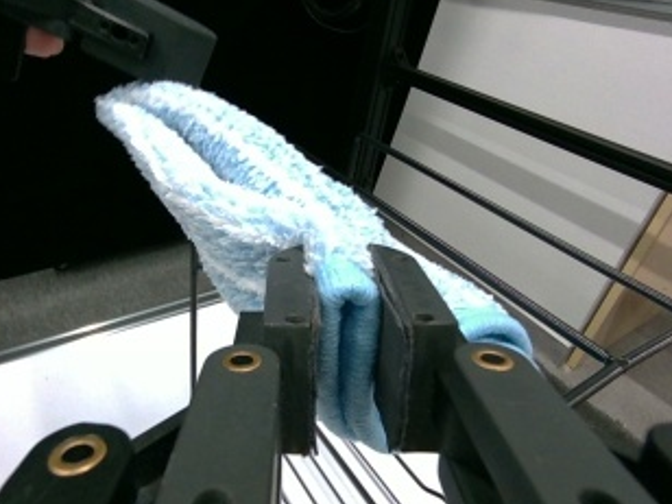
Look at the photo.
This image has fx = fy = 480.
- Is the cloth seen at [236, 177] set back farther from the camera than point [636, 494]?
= yes
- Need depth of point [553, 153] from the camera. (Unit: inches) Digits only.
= 51.7
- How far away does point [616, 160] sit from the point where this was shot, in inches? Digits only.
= 36.0
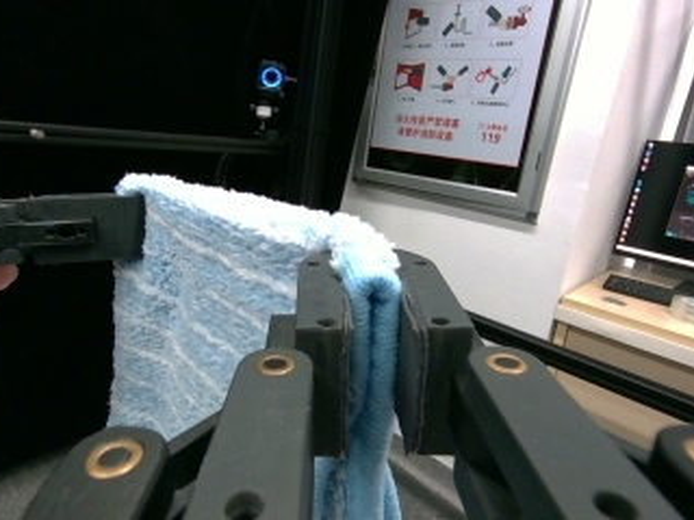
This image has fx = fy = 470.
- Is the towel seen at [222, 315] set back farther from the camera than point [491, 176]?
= no
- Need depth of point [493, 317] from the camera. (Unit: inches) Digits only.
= 52.8
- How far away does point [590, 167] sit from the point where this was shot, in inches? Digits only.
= 45.3
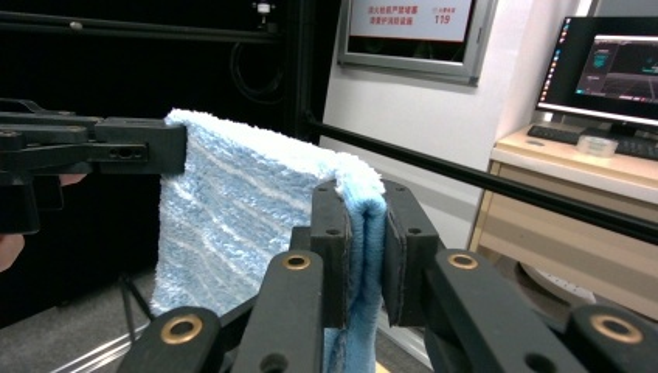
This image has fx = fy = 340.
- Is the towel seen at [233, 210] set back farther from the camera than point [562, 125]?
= no
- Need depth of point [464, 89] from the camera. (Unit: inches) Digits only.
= 45.7
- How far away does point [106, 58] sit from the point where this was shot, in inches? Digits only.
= 38.3
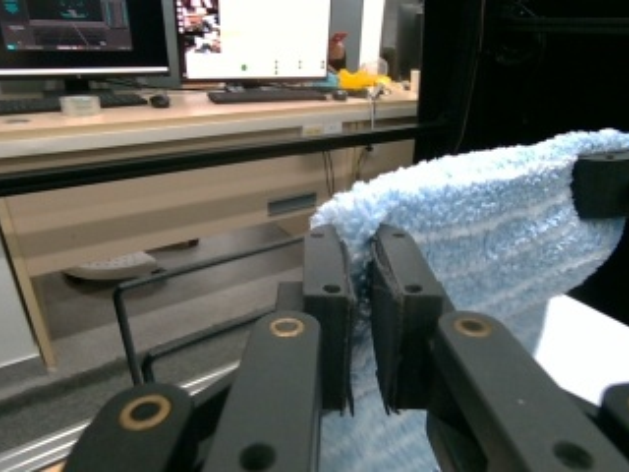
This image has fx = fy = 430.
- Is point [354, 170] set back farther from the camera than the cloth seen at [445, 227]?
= yes
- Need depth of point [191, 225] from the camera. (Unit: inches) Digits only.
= 55.2
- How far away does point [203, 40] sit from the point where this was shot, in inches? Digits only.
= 59.1
